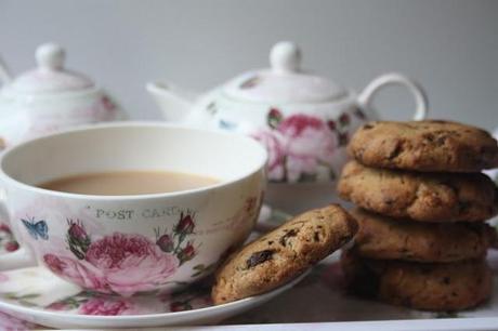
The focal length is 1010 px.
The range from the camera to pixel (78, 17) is 84.4 centimeters.
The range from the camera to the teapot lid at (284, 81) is 64.3 centimeters.
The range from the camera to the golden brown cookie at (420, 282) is 51.9 centimeters.
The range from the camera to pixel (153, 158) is 60.0 centimeters.
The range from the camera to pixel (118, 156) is 59.6 centimeters.
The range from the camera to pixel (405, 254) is 51.4 centimeters.
